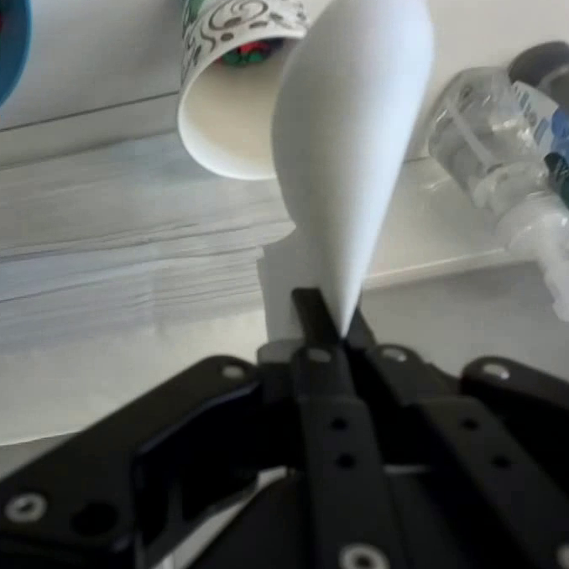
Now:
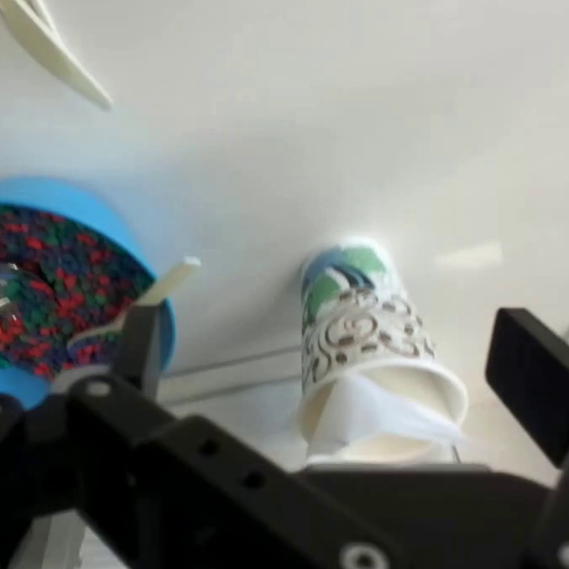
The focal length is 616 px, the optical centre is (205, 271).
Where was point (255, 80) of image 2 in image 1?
out of view
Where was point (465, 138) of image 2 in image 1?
out of view
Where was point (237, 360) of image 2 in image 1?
[107, 108]
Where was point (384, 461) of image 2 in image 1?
[266, 180]
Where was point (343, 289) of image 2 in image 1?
out of view
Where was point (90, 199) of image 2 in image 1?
out of view
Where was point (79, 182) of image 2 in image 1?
out of view
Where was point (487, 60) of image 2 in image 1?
out of view
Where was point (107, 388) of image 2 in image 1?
on the gripper
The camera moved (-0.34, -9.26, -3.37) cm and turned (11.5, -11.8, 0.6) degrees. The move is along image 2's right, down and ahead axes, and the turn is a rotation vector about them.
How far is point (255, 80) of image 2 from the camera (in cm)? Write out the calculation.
In image 1: out of view, so can't triangulate
Depth by eye: about 32.4 cm
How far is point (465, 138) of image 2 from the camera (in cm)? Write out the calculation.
In image 1: out of view, so can't triangulate
Depth by eye: about 34.7 cm
